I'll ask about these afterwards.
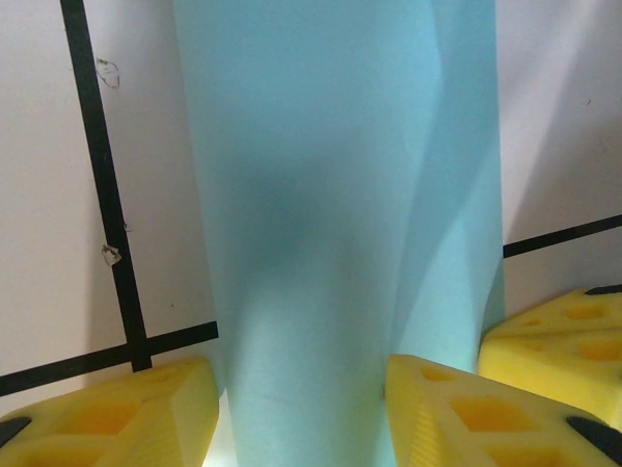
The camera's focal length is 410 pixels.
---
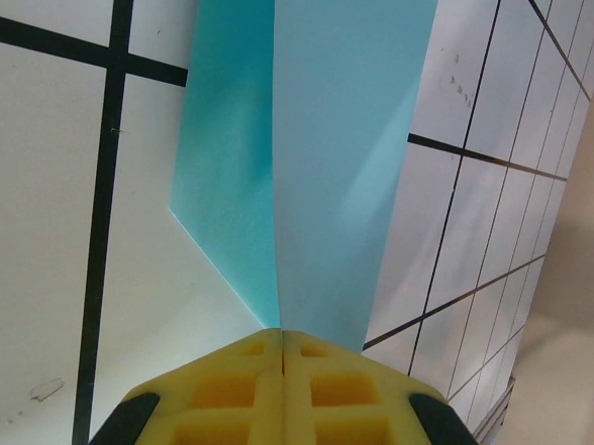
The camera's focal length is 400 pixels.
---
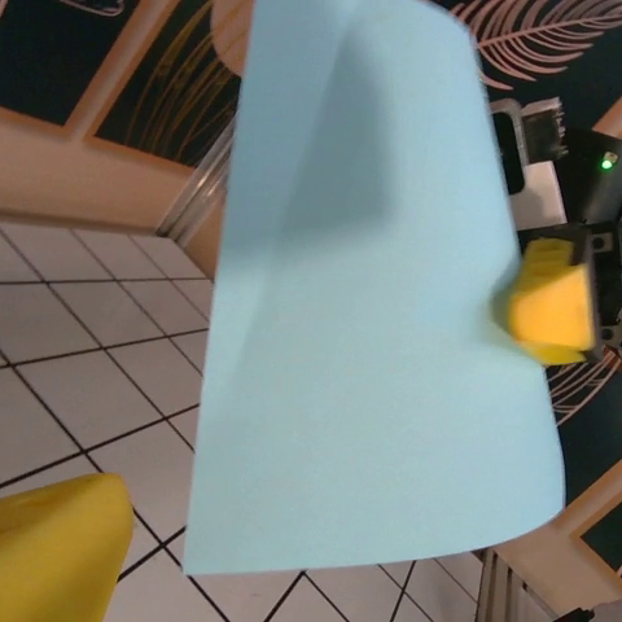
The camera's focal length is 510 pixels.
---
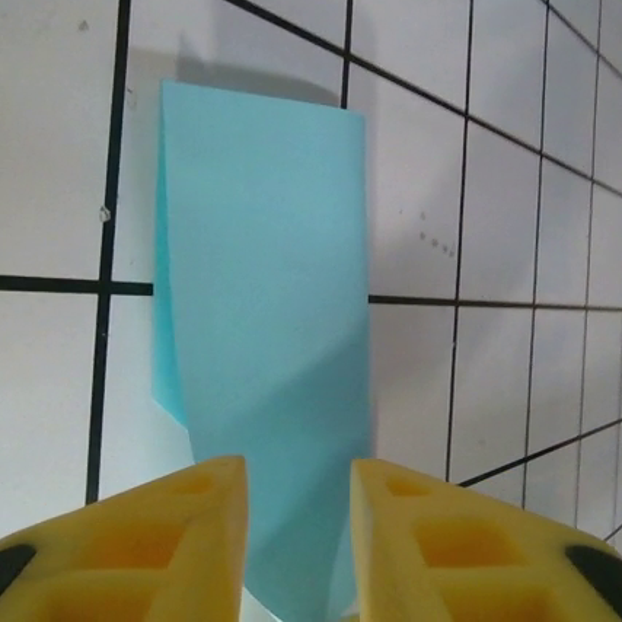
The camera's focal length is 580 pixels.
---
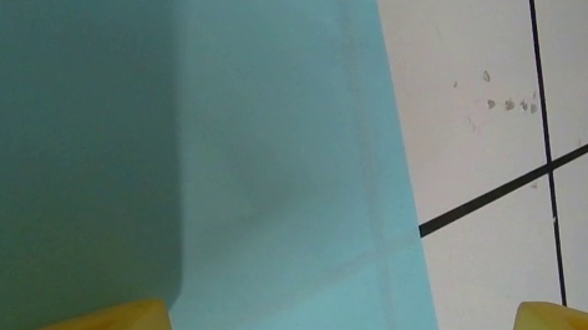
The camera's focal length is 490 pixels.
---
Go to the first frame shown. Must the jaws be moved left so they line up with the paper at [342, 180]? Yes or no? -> no
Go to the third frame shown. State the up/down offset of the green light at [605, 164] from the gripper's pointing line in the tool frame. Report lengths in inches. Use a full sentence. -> According to the wrist camera, the green light at [605, 164] sits relative to the claw's center line at 0.7 in up.
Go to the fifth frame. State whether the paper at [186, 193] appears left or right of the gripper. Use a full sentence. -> Relative to the end effector, the paper at [186, 193] falls on the left.
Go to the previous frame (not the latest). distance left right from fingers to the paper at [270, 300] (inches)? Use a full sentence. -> I need to move sideways to line up with the paper at [270, 300], and the move is 0.3 in to the left.
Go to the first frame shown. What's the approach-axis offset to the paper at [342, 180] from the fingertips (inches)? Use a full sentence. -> Moving straight along its axis, the tool tip reaches the level of the paper at [342, 180] after 0.9 in.
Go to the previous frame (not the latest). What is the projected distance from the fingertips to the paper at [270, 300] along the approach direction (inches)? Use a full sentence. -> The fingertips would come level with the paper at [270, 300] after a forward move of 4.4 in.
